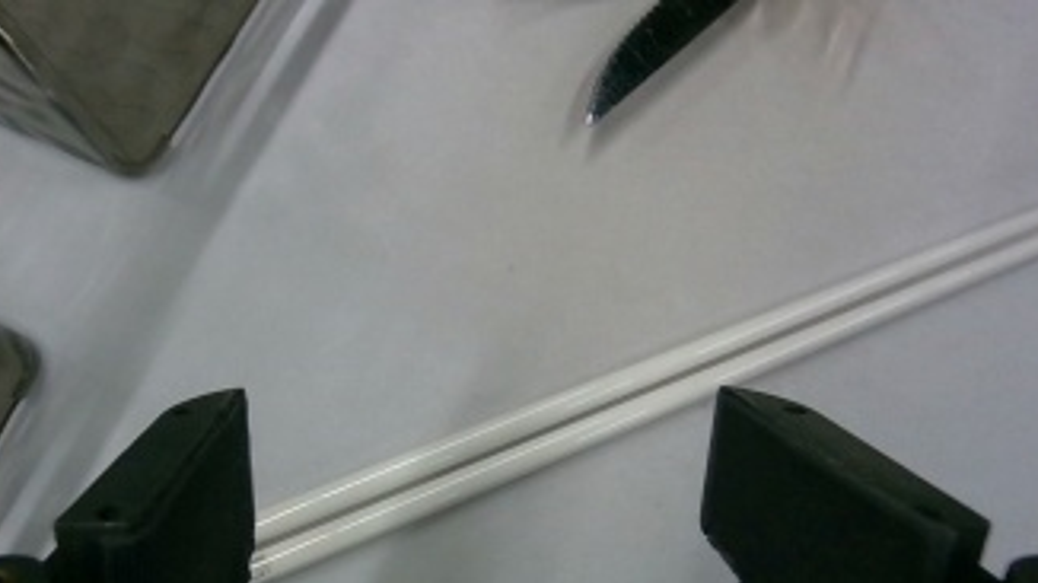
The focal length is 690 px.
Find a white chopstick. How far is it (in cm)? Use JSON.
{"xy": [749, 348], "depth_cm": 16.3}
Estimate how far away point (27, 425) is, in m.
0.17
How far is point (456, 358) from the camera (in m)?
0.17
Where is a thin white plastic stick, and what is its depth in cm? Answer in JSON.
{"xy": [571, 406], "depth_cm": 16.4}
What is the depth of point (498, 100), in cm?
18.6
